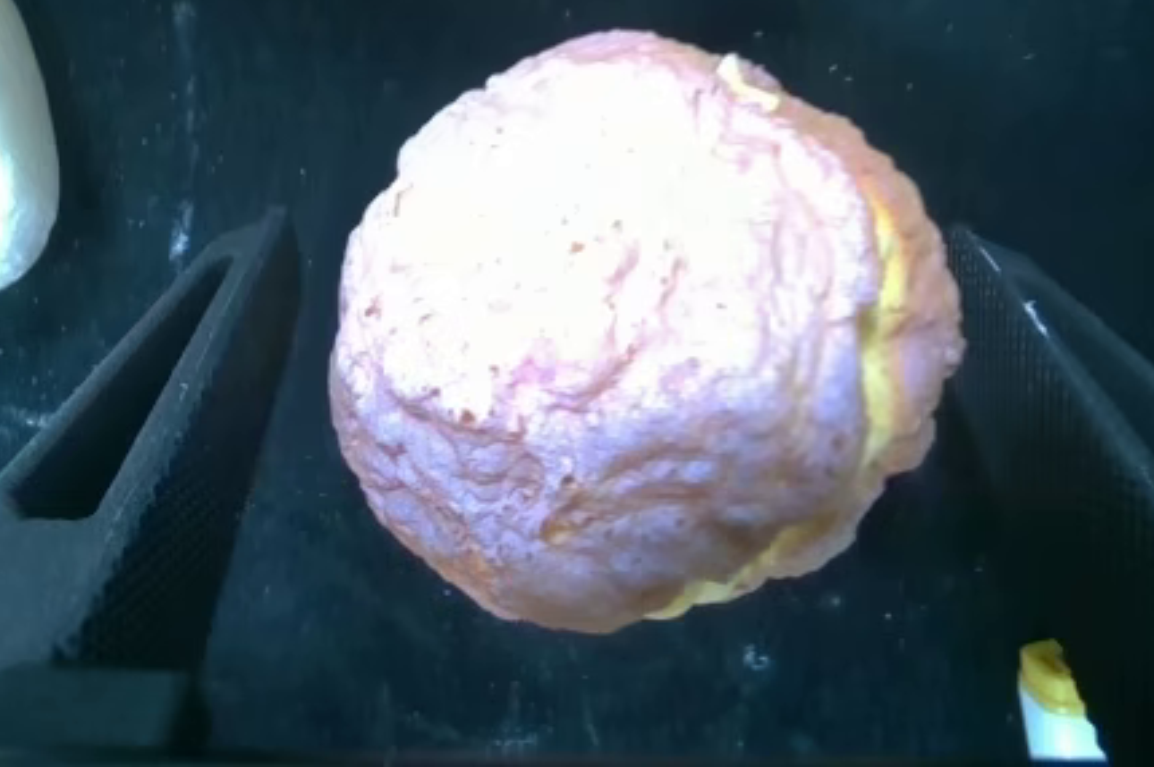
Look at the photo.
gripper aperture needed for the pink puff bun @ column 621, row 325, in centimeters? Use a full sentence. The span of the pink puff bun @ column 621, row 325 from edge to edge is 6.5 centimeters.
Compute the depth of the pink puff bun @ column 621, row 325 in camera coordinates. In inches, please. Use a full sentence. From the viewpoint of this photo, the pink puff bun @ column 621, row 325 is 3.2 inches away.
